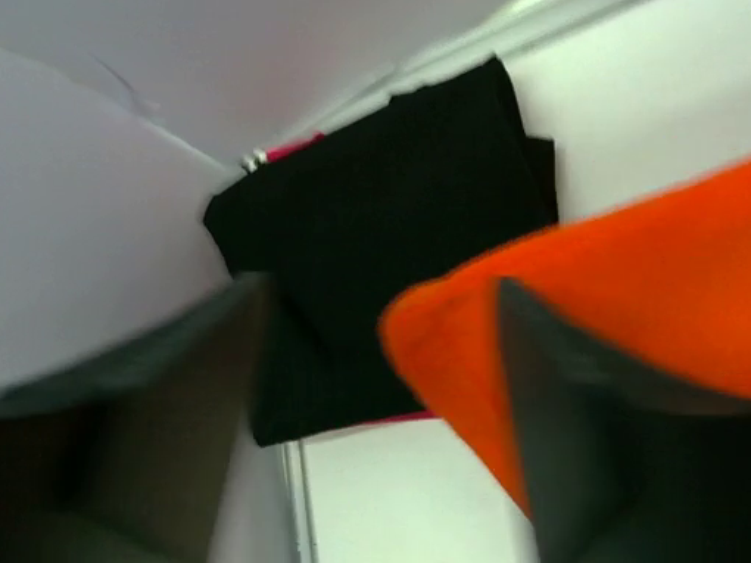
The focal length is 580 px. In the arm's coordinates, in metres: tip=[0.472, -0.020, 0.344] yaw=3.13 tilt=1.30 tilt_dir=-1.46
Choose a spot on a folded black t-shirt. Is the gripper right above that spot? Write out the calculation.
Folded black t-shirt: at (377, 210)
Where the gripper would land: (578, 392)
Error right in the image ≈ -0.121 m
Error up in the image ≈ 0.131 m
Image right, in the arm's axes = (cos(yaw), sin(yaw)) = (cos(3.13), sin(3.13)) = (-1.000, 0.012)
Image up, in the arm's axes = (-sin(yaw), cos(yaw)) = (-0.012, -1.000)
Move = error right · image right + error up · image up = -0.121 · (-1.000, 0.012) + 0.131 · (-0.012, -1.000) = (0.119, -0.132) m
New position = tip + move = (0.472, -0.020) + (0.119, -0.132) = (0.591, -0.152) m
Distance to move = √(0.119² + (-0.132)²) = 0.178 m
Lined up (within 0.02 m)? 0.178 ≥ 0.02, so no
